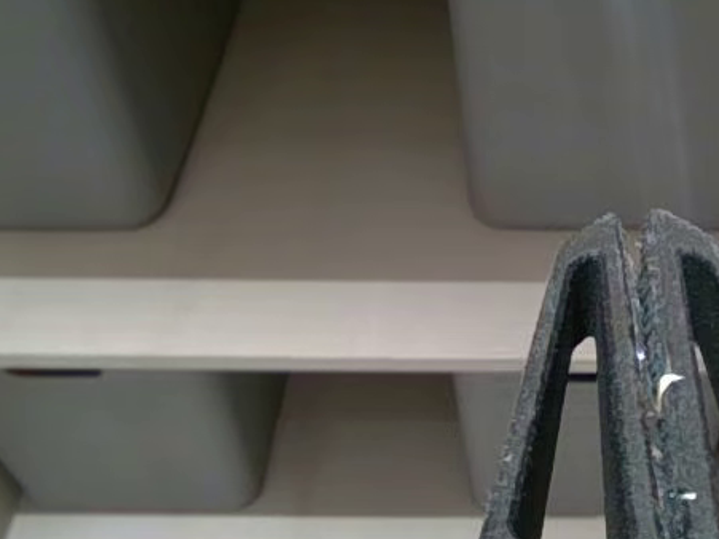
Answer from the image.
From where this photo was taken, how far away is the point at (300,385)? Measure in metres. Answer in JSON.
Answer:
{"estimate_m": 1.154}
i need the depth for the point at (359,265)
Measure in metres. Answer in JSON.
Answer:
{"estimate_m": 0.727}
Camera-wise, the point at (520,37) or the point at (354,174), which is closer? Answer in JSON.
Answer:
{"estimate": "point at (520,37)"}
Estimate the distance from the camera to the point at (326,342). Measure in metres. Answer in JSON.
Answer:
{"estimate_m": 0.689}
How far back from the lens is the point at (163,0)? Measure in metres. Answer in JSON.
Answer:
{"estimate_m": 0.744}
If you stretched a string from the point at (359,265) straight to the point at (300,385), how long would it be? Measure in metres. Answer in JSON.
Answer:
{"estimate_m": 0.450}
